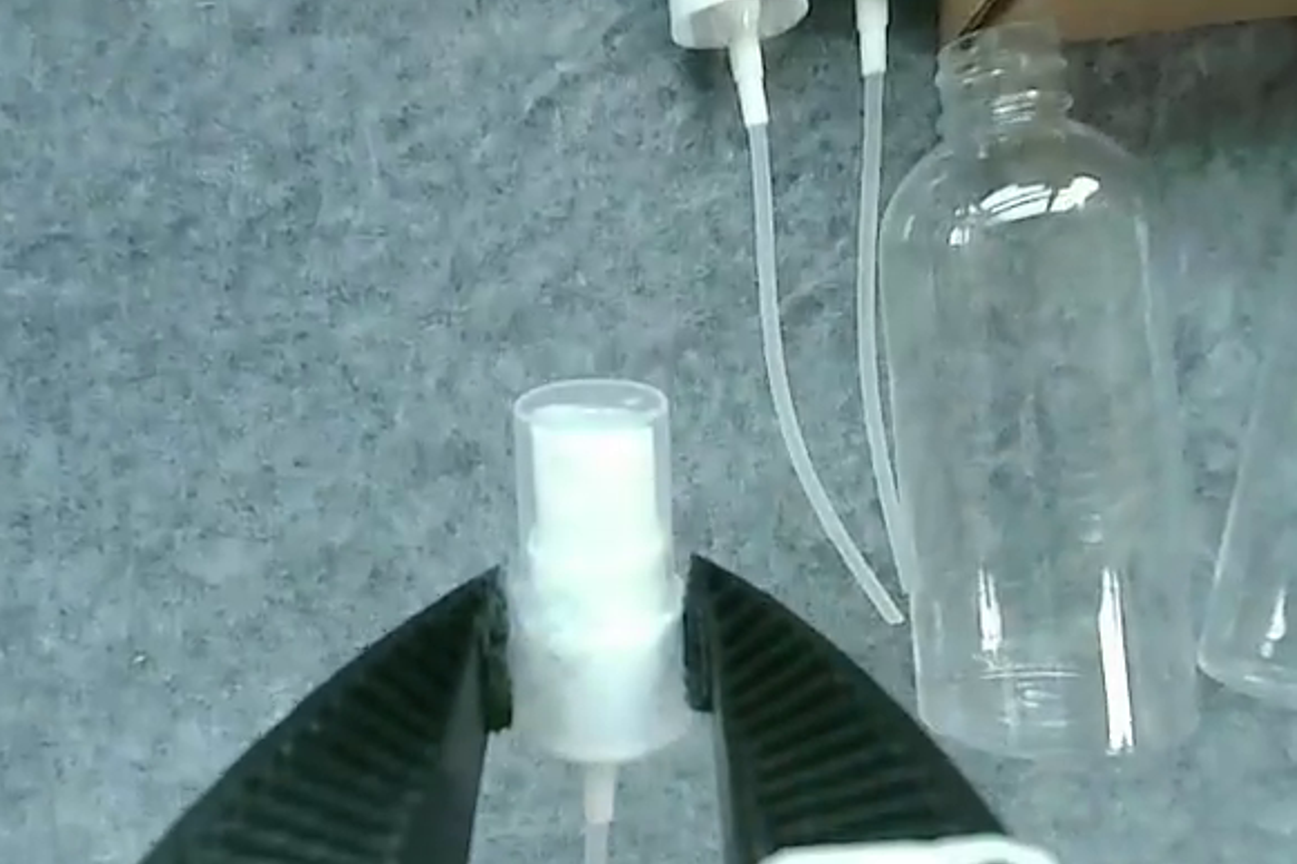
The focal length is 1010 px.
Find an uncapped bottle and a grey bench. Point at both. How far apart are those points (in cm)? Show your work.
Uncapped bottle: pixel (1023, 387), depth ≈ 18.1 cm
Grey bench: pixel (204, 253), depth ≈ 19.2 cm
Difference across the image ≈ 15.3 cm
Depth difference = 19.2 − 18.1 = 1.1 cm
Distance = √(difference across the image² + depth difference²) = √(15.3² + 1.1²) = 15.3 cm
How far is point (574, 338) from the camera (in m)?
0.187
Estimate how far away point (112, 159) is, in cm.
19.2
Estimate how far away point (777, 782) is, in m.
0.091
